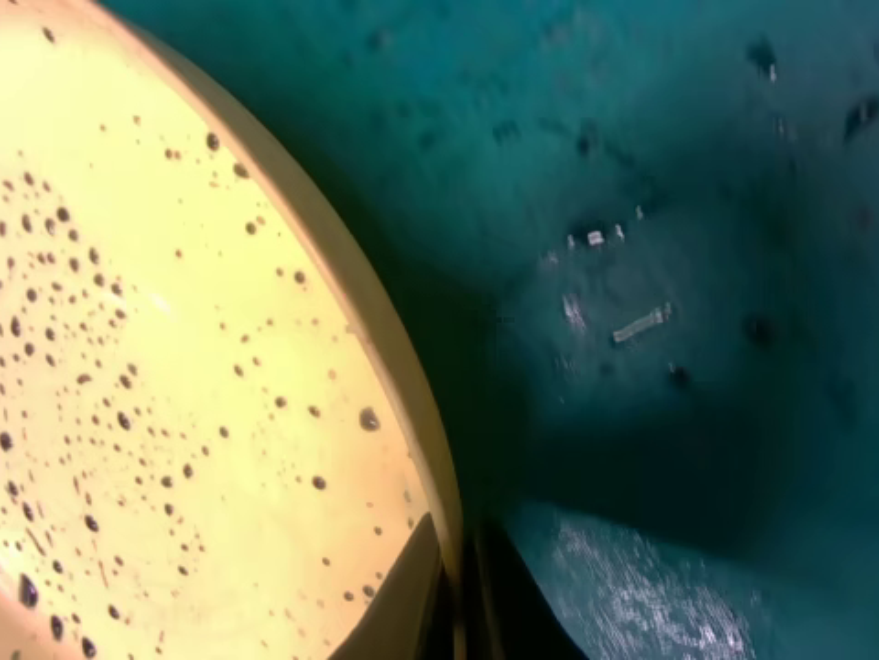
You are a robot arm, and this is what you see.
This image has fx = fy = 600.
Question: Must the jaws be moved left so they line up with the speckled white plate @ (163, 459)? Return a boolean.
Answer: true

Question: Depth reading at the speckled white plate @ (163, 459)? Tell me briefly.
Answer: Estimated at 12.4 cm.

